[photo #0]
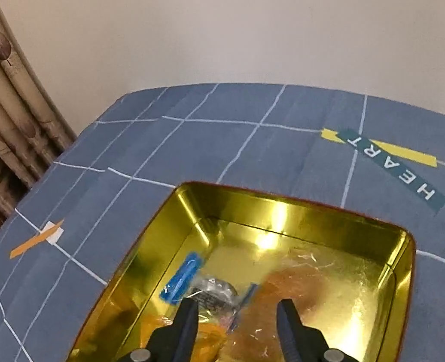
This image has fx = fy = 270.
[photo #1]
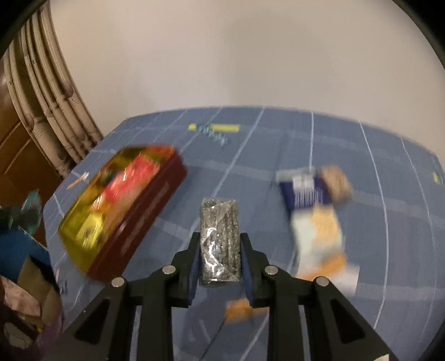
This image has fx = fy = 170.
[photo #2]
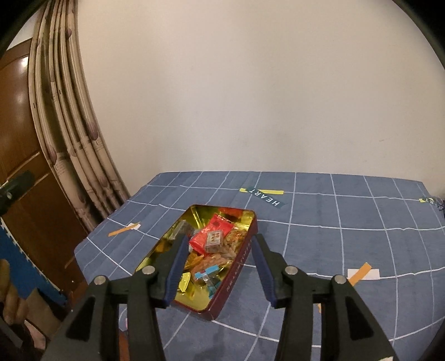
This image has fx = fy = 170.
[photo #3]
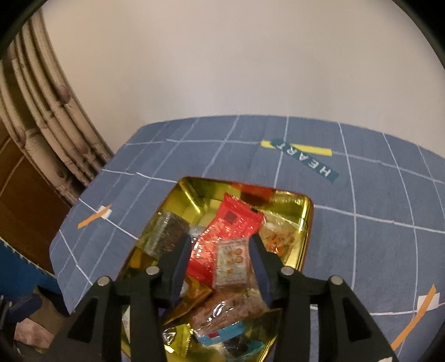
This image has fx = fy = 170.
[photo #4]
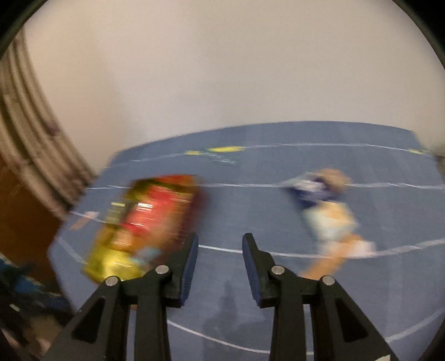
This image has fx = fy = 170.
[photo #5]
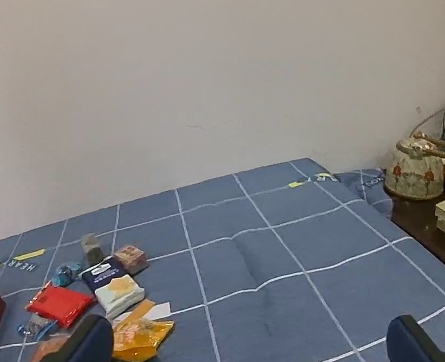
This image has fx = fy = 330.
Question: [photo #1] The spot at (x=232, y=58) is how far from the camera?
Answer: 12.8 inches, roughly.

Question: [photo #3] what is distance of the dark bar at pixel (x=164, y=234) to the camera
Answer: 7.4 inches.

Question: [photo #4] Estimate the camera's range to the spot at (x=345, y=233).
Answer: Roughly 7.3 inches from the viewpoint.

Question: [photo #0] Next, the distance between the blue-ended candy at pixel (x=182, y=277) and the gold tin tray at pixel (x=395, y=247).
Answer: roughly 5.9 inches

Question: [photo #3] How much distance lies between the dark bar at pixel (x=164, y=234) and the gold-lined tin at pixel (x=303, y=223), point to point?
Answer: About 6.5 inches.

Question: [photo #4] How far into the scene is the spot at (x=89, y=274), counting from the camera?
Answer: Somewhere near 8.3 inches.

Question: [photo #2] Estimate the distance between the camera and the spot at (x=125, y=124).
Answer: The camera is 31.0 inches from the spot at (x=125, y=124).

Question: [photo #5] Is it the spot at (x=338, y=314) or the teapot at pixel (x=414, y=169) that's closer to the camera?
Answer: The spot at (x=338, y=314).

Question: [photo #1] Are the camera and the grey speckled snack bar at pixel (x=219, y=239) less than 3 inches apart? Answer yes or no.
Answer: no

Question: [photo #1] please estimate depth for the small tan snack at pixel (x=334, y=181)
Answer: Maybe 7.0 inches.

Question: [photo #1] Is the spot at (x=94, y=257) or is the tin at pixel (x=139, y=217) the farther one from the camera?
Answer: I think the tin at pixel (x=139, y=217).

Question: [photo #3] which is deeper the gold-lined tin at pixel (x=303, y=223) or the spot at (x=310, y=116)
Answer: The spot at (x=310, y=116), by depth.

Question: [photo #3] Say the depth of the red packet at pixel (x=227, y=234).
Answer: About 7.4 inches.

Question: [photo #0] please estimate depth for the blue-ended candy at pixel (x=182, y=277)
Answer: 7.2 inches.

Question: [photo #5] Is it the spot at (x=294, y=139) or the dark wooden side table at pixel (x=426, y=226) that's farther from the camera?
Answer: the spot at (x=294, y=139)

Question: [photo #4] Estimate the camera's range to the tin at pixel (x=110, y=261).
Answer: The tin at pixel (x=110, y=261) sits about 10.1 inches away.

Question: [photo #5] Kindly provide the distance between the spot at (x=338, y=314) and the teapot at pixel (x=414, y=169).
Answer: Roughly 16.7 inches in a straight line.

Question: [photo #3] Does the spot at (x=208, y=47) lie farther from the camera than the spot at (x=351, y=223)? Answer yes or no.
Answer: yes

